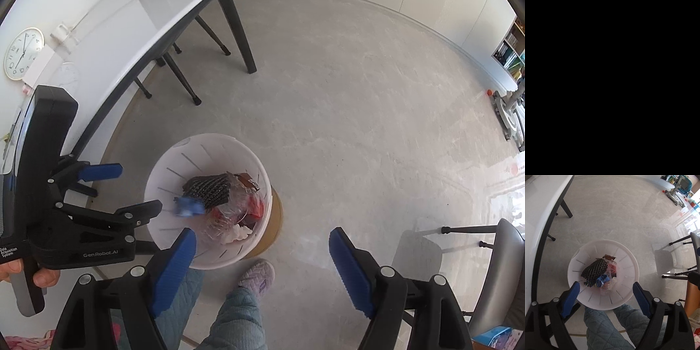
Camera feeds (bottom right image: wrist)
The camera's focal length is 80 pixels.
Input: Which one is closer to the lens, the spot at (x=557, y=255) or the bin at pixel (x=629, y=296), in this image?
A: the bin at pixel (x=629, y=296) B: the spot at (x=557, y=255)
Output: A
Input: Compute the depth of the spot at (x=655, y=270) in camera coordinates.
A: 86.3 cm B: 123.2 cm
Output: A
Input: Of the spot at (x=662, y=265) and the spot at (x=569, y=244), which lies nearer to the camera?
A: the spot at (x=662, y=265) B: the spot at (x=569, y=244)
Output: B
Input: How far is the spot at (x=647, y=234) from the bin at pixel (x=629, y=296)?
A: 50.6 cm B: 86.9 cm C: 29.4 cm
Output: B
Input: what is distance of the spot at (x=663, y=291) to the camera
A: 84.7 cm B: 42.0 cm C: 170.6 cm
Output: A
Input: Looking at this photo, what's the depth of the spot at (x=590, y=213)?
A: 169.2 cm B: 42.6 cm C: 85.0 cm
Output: C
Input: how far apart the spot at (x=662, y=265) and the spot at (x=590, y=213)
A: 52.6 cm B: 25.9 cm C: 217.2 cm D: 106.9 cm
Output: D
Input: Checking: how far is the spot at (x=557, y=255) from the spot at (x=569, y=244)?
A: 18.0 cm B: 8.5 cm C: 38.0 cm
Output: A
